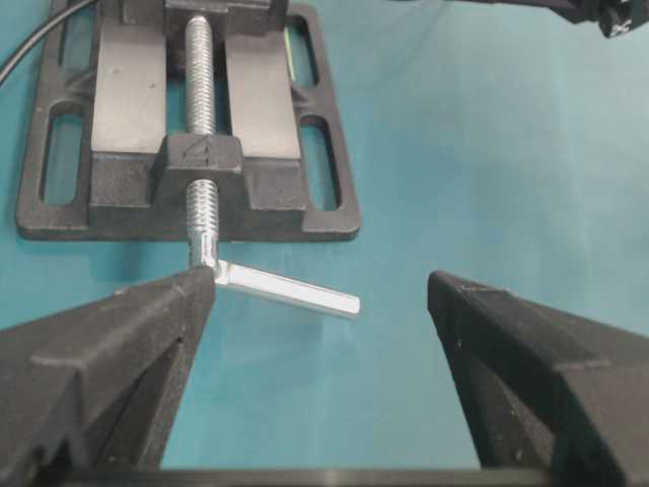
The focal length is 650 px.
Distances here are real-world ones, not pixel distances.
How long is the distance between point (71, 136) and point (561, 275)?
0.878 feet

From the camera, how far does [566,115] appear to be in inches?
16.82

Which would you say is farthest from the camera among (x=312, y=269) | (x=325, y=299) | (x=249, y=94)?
(x=249, y=94)

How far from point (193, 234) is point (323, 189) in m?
0.110

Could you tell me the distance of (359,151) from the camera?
0.369 m

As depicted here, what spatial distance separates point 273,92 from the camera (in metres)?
0.346

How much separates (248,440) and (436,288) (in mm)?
135

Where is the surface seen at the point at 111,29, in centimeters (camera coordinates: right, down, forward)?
(-11.0, -11.4, 35.0)

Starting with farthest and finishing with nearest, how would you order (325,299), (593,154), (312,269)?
(593,154) → (312,269) → (325,299)

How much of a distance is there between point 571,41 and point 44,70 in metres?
0.369

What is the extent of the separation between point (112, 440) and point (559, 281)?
272mm

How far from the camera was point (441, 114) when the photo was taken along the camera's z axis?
40.3cm

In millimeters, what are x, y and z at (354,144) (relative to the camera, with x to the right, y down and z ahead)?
(24, -54, 372)

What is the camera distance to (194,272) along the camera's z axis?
0.501ft

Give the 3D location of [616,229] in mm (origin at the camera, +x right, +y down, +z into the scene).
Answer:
(174, -5, 371)

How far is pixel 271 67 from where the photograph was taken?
0.359 m

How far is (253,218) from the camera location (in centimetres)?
30.0

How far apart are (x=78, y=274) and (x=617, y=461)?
0.247m

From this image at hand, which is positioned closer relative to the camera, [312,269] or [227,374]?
[227,374]

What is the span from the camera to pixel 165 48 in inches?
14.15

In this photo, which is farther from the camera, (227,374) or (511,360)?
(227,374)

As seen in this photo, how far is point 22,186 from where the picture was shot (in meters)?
0.300
